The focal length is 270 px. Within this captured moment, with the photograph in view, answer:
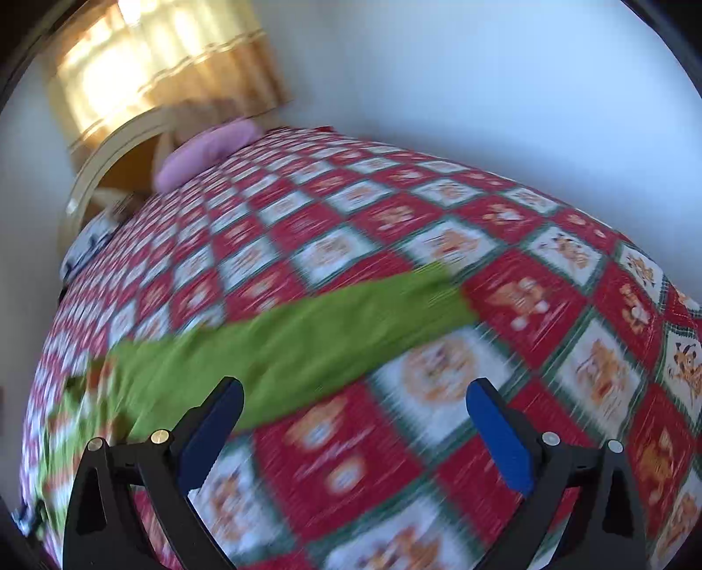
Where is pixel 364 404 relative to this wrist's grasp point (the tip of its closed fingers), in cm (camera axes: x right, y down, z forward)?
(0.6, 3.2, 4.1)

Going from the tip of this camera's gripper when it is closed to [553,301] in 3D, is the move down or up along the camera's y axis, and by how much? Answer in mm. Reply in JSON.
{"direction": "up", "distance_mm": 36}

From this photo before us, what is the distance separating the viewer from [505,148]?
3.059ft

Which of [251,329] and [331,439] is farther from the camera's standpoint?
[251,329]

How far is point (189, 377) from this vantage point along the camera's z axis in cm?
22.0

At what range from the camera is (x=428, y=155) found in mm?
490

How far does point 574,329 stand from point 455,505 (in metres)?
0.156

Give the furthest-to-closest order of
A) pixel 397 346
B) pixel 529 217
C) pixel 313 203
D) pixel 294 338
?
pixel 313 203 → pixel 529 217 → pixel 294 338 → pixel 397 346

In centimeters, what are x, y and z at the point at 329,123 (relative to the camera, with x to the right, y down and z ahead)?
(-18.1, -128.0, 163.0)

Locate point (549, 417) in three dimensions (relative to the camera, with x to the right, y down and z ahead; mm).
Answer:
(125, 74, 127)

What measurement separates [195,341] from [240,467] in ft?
0.501

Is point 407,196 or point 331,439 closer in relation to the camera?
point 331,439

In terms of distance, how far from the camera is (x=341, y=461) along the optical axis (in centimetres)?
14.8

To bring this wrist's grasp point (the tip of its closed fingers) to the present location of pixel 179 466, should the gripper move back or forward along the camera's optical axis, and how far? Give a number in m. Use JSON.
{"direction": "back", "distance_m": 0.074}

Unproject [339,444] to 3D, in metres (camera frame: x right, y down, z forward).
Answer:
(-0.010, 0.092, 0.156)

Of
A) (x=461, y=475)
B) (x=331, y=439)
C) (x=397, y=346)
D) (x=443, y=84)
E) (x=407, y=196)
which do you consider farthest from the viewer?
(x=443, y=84)

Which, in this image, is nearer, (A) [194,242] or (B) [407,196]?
(B) [407,196]

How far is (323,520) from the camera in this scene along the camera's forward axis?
0.125 metres

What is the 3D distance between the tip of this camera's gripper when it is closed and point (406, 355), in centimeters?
6.7

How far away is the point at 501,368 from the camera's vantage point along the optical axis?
0.522 feet

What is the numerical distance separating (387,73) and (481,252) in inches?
65.40

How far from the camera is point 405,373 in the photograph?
0.177 meters

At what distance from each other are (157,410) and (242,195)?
50.7 cm

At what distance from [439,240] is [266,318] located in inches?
7.59

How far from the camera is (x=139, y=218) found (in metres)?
0.900

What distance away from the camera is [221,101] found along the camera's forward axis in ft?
3.698

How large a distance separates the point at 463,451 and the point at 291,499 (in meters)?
0.113
